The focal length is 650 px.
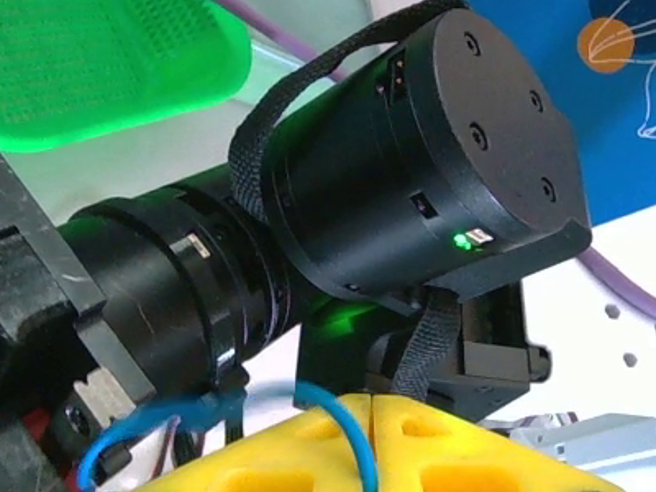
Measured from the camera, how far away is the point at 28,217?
0.387ft

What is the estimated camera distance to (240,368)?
0.585 feet

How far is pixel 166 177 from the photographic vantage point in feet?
1.796

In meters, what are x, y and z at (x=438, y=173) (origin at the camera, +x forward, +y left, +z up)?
(0.128, -0.022, 0.015)

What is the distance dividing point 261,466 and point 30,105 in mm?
474

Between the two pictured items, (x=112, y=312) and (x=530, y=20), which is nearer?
(x=112, y=312)

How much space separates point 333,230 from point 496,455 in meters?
0.084

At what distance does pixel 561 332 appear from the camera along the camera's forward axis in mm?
228

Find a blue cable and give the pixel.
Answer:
[345,428]

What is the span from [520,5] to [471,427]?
2.428ft

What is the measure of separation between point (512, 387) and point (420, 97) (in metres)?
0.120

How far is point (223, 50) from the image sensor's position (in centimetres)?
51.5

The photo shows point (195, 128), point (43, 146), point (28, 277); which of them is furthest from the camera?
point (195, 128)

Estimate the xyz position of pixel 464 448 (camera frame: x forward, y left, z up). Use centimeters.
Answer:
(7.6, -1.6, -2.3)

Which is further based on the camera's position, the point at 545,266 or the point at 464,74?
the point at 545,266

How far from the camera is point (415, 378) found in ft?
0.632

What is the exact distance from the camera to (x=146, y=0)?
0.544 m

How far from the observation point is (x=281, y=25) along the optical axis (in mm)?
578
